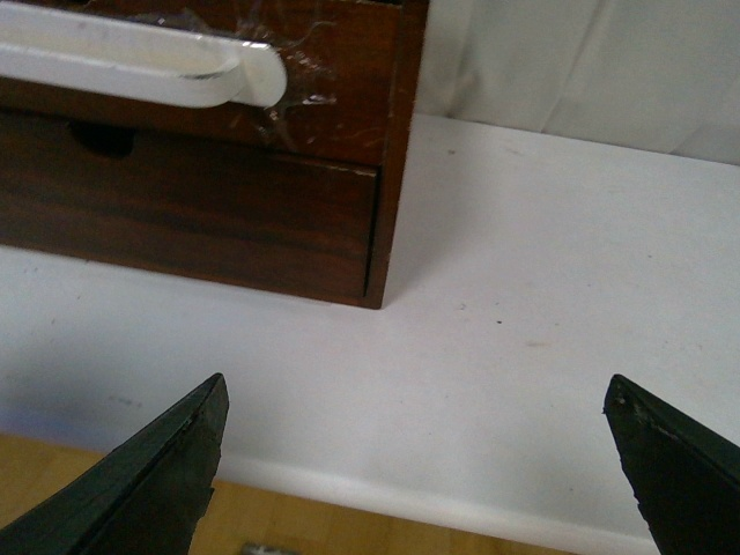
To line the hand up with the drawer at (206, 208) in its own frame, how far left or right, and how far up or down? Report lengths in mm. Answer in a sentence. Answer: Move 112 mm to the left and 34 mm down.
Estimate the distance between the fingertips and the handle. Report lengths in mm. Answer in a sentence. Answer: Distance is 192 mm.
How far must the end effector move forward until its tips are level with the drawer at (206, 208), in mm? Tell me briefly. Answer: 197 mm along the approach axis.
